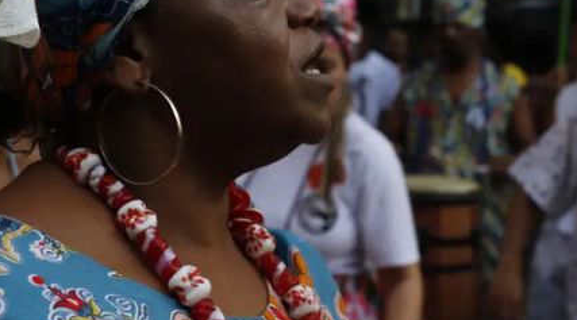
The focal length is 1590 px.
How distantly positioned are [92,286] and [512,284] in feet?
13.4

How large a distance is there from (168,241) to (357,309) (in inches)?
103

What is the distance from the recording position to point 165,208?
198 centimetres

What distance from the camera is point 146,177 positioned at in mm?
1953

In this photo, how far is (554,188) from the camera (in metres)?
5.74

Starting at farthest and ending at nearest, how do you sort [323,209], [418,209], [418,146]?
[418,146] > [418,209] > [323,209]

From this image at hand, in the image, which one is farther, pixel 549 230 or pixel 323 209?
pixel 549 230

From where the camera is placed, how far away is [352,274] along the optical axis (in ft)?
15.0

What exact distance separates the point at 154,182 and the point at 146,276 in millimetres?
134

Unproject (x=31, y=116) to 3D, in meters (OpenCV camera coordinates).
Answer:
(-0.32, -0.05, 2.00)

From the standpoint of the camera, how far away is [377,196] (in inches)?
177

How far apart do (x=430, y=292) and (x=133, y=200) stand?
4.23 metres

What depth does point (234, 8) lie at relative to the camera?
75.1 inches

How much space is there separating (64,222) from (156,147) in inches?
6.2

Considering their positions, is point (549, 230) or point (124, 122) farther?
point (549, 230)

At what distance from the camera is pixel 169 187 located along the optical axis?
198 cm

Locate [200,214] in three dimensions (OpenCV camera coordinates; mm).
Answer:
(-111, 68, 2013)

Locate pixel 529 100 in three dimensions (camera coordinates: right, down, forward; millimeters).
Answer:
(1368, -338, 8977)

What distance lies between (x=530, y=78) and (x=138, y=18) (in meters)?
7.74

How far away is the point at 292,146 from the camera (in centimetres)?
199

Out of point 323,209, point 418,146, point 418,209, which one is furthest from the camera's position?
point 418,146

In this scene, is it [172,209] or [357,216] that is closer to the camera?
[172,209]

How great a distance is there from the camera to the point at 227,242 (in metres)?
2.12
